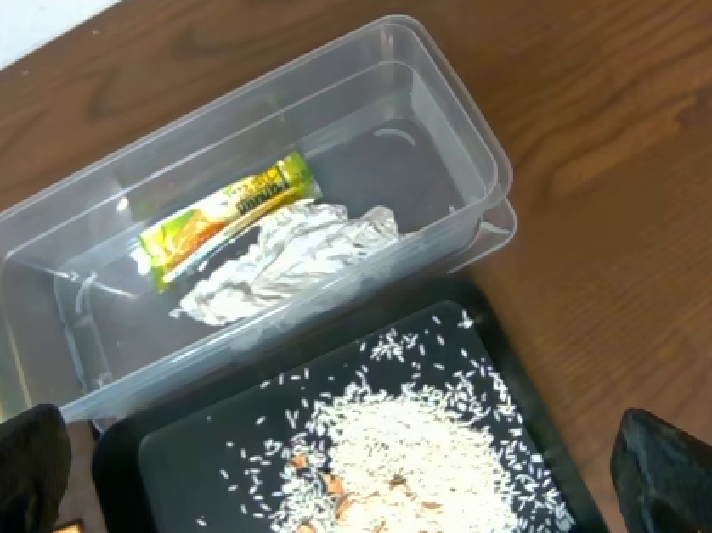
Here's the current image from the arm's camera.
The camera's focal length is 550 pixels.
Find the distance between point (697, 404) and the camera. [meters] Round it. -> 0.34m.
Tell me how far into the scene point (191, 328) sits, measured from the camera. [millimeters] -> 387mm.
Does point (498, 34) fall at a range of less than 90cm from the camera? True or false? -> True.
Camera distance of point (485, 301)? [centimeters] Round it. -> 37cm.
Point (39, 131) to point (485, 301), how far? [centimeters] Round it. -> 39cm.
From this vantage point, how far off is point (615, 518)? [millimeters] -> 329mm.
